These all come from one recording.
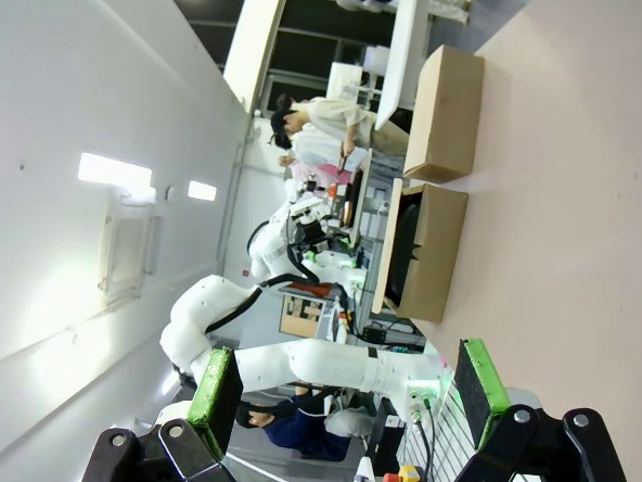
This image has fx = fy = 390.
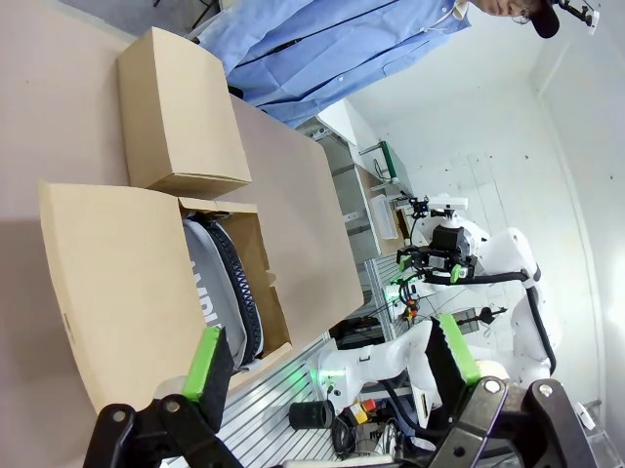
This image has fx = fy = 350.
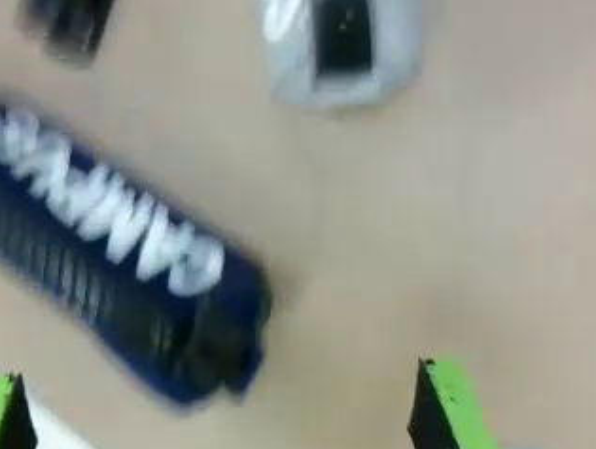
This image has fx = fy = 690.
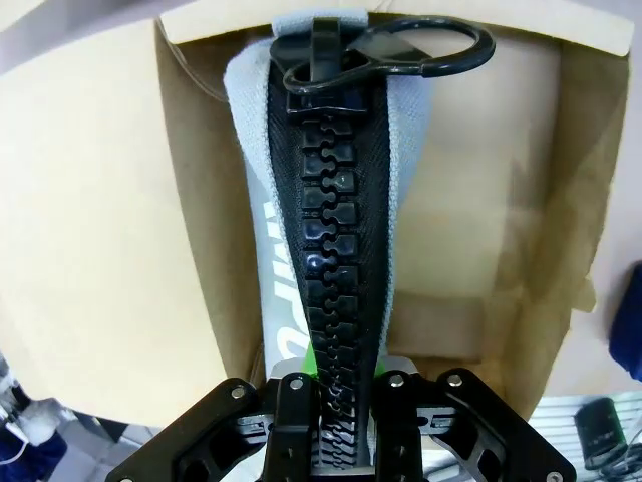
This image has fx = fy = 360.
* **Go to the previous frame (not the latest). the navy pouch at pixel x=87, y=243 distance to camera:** 1.1 feet.
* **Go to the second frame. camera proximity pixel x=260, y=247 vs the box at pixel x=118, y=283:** The box at pixel x=118, y=283.
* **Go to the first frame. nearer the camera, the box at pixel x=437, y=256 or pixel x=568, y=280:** Pixel x=568, y=280.
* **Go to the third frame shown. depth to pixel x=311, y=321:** 1.3 feet.
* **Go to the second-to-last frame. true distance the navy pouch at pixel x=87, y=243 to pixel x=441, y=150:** 0.6 feet.
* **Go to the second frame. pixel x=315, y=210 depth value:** 3.4 feet.
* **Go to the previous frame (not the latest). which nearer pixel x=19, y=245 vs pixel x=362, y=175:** Pixel x=19, y=245.
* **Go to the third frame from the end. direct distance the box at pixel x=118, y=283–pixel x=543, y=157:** 12.2 feet.
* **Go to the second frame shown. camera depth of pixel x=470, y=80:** 9.8 feet.
